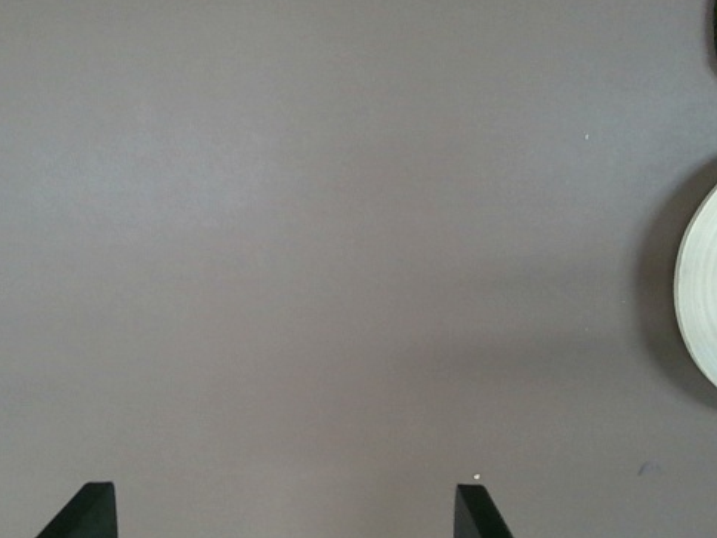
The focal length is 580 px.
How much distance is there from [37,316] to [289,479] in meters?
0.347

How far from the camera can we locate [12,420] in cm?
64.3

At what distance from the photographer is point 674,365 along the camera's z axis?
0.653 m

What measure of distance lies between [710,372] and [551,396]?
160 mm

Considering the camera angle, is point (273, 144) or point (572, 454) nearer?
point (273, 144)

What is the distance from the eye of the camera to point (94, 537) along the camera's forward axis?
129 millimetres

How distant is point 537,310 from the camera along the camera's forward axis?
0.643 metres

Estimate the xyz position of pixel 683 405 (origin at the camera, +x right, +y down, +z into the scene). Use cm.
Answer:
(36.4, 15.4, 65.7)

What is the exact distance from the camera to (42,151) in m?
0.617

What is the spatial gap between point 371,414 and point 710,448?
0.387 m

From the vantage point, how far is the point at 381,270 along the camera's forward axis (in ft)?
2.078

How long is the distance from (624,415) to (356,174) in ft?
1.329

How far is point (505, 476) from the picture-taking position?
0.660m

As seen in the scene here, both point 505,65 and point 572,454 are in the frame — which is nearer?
point 505,65

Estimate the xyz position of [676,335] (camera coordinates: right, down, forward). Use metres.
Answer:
(0.350, 0.074, 0.650)

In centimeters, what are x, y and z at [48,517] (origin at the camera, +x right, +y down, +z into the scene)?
(-37.7, 30.2, 65.5)

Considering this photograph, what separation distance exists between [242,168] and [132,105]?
136mm

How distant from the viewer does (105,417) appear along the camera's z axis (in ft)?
2.115

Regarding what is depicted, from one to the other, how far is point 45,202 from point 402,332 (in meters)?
0.424

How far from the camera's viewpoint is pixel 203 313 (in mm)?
635
